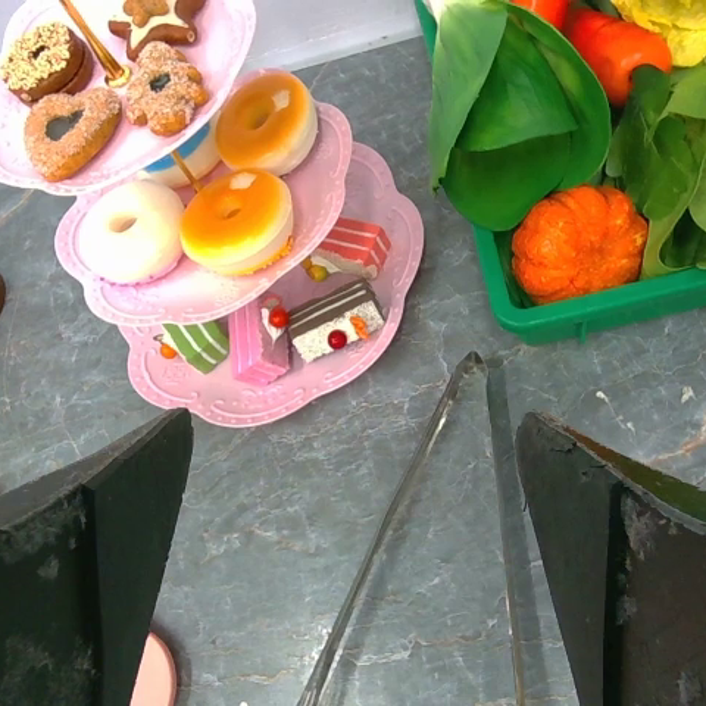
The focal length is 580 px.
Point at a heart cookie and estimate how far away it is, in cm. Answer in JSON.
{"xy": [69, 128], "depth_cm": 26.8}
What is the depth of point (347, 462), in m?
0.388
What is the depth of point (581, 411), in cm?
35.7
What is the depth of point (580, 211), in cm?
32.2
